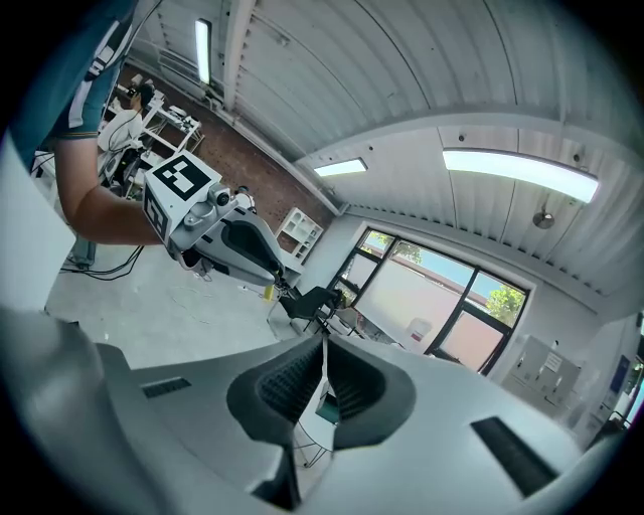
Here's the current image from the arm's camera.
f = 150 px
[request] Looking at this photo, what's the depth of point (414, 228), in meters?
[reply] Approx. 2.593 m
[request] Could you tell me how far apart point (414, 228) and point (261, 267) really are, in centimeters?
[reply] Approx. 301.1 cm
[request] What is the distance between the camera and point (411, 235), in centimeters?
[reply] Approx. 271.3 cm
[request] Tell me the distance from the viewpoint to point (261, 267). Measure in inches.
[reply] Approx. 6.8 in
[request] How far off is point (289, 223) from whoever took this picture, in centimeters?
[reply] Approx. 350.1 cm
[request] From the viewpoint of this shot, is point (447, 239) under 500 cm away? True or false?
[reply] True
